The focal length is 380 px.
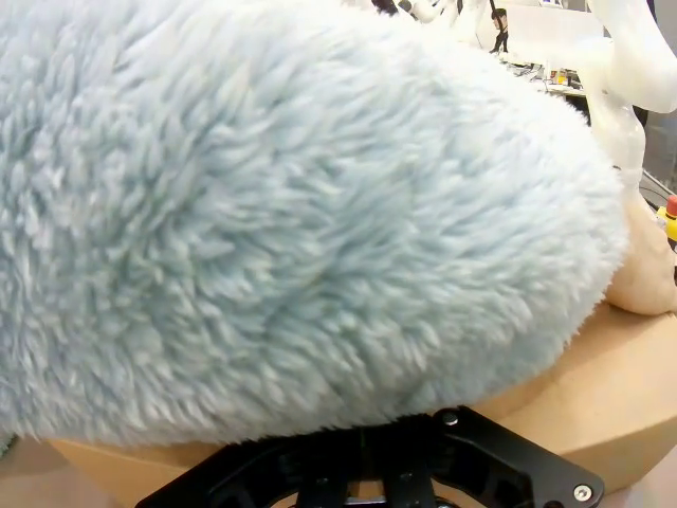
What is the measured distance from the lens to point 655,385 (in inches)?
5.19

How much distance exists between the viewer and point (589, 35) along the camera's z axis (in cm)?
149.9

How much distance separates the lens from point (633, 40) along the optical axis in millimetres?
377

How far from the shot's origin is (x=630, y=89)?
43.2cm

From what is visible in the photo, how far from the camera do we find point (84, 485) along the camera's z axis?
20.6 centimetres

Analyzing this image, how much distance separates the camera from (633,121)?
0.497 m

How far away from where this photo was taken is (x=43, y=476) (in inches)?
8.08

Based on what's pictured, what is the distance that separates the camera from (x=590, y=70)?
1.673ft

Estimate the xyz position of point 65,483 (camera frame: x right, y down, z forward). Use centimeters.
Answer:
(-20.9, 17.3, 20.5)

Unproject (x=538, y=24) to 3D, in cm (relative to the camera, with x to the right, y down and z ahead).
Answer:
(113.3, -130.8, 164.3)

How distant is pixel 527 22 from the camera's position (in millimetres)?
1678
